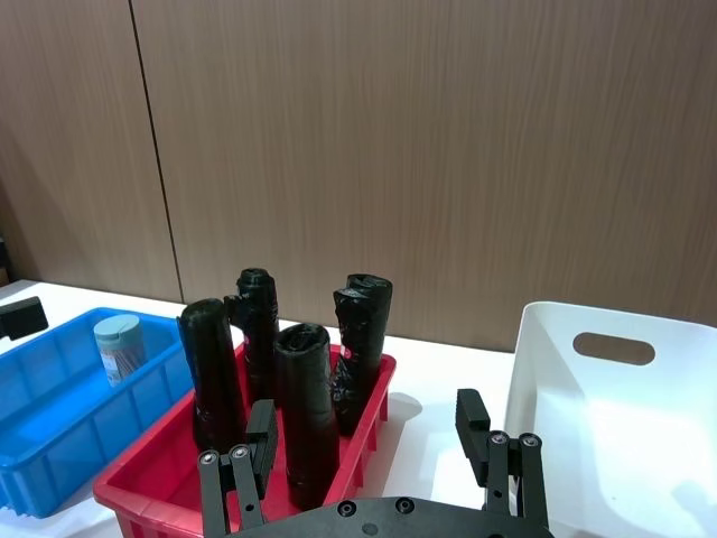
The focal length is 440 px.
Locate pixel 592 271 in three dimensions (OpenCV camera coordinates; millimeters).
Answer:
(284, 3, 531)

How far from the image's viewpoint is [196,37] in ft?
1.94

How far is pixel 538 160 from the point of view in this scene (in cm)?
50.6

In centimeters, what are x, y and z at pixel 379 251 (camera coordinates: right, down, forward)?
(3.1, -2.5, 61.5)

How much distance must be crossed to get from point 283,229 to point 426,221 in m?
0.21

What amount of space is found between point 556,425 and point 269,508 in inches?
11.98

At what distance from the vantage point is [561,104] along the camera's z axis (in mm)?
479

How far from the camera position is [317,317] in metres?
0.69

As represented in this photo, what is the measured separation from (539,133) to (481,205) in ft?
0.34

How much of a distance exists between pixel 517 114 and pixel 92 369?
61.4cm

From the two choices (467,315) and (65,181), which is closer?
(467,315)

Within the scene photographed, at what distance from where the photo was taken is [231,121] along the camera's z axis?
61.8 centimetres

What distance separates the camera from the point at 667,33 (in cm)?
42.7

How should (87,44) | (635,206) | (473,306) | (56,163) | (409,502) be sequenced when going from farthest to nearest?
(56,163), (87,44), (473,306), (635,206), (409,502)

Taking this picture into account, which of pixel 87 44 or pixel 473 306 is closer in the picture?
pixel 473 306

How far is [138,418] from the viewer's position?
1.498 ft

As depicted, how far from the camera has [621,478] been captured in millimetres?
399

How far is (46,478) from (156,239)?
44.1 cm

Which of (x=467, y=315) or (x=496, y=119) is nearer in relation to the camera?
(x=496, y=119)

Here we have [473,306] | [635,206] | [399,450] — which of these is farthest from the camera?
[473,306]

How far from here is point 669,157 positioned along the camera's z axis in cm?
46.2

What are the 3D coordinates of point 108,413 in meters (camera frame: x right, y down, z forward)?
(-0.237, 0.137, 0.417)

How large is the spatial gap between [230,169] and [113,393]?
0.35 metres
